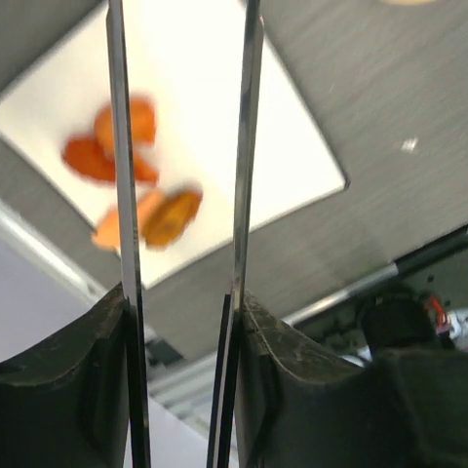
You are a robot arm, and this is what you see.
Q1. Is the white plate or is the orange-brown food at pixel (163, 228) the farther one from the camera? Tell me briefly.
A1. The farther one is the orange-brown food.

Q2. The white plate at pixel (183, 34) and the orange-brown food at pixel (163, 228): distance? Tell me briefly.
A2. approx 156 mm

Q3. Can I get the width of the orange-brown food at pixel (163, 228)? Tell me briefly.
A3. Approximately 30 mm.

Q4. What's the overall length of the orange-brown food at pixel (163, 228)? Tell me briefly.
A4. It's about 65 mm long.

